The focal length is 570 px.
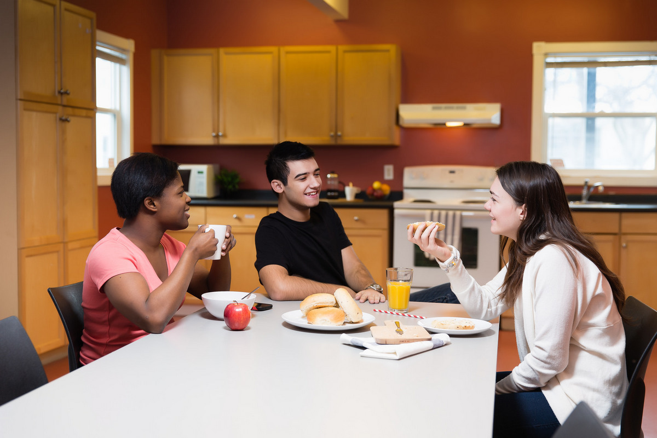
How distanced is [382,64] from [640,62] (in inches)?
80.1

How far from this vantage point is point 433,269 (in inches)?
163

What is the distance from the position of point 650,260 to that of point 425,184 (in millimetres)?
1722

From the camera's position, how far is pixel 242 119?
4.75 meters

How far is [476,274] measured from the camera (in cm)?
407

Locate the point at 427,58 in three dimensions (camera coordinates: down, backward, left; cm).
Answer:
(-132, -475, -82)

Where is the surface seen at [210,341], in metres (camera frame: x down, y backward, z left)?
(0.29, -1.37, 0.28)

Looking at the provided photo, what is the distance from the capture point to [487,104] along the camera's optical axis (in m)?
4.58

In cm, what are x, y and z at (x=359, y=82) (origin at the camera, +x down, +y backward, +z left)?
(-107, -454, -25)

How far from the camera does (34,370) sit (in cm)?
133

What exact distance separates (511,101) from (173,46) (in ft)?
9.76

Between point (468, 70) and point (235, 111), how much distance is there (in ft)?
6.38

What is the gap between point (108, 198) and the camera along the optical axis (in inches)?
169

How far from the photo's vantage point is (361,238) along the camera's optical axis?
169 inches

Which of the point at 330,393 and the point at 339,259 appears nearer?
the point at 330,393

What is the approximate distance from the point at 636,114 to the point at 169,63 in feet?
12.5

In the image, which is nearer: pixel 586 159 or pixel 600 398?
pixel 600 398

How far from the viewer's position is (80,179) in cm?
345

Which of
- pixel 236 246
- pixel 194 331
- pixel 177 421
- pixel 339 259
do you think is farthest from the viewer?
pixel 236 246

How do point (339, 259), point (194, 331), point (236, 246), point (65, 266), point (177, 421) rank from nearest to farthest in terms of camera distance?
point (177, 421) → point (194, 331) → point (339, 259) → point (65, 266) → point (236, 246)

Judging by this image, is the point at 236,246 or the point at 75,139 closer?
the point at 75,139

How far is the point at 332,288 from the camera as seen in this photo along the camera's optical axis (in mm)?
2002

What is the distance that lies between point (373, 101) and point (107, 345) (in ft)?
10.9
